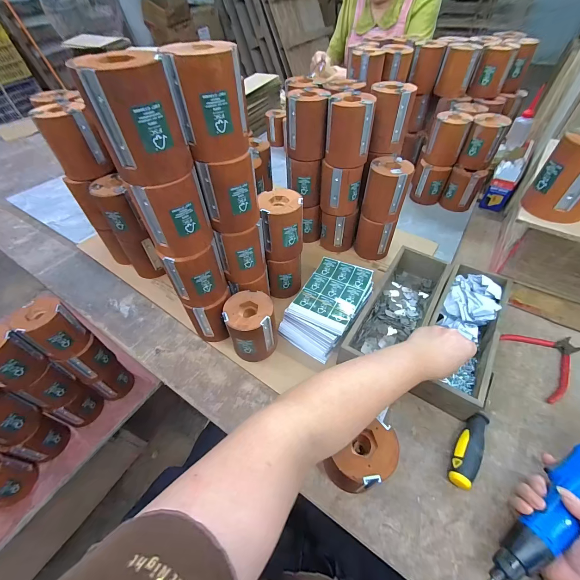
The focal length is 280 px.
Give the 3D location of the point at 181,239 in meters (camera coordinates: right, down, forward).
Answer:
(-0.136, -0.063, 0.347)

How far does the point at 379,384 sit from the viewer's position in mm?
286

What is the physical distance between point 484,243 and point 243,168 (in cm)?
62.8

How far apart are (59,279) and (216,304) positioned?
452 mm

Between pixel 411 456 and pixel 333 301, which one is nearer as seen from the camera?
pixel 411 456

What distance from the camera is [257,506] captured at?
174 mm

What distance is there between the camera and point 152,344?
1.701 feet

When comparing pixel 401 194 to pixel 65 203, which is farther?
pixel 65 203

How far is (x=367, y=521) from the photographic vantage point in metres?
0.347

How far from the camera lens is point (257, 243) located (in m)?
0.431

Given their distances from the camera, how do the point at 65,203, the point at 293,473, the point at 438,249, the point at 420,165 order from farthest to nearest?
1. the point at 65,203
2. the point at 420,165
3. the point at 438,249
4. the point at 293,473

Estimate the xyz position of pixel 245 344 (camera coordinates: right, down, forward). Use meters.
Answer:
(-0.070, 0.085, 0.433)

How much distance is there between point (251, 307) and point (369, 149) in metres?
0.372

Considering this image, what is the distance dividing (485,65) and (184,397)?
1.008m

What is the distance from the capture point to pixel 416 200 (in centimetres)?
76.7

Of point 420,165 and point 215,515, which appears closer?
point 215,515

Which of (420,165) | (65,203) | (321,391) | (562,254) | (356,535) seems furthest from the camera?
(65,203)

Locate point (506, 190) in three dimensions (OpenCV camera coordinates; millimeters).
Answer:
(546, -251, 701)

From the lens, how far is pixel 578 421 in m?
0.413

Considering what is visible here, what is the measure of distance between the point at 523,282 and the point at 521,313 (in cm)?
8.1

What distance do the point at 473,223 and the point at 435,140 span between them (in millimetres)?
238

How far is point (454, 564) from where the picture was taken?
0.321 m

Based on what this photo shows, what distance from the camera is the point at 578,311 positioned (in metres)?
0.487
